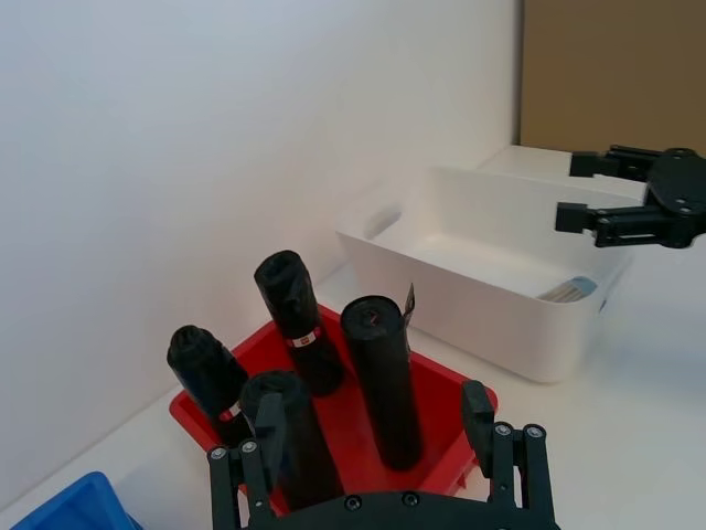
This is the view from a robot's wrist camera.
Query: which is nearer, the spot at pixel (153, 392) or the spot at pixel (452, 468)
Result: The spot at pixel (452, 468), it seems.
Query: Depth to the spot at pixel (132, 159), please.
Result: Around 403 millimetres.
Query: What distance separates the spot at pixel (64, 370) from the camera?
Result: Roughly 411 millimetres from the viewpoint.
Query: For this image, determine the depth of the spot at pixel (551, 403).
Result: Close to 397 millimetres.
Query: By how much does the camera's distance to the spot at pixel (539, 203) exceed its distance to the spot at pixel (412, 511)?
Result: Roughly 398 millimetres farther from the camera.
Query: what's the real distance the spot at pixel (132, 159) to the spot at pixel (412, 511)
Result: Close to 395 millimetres.
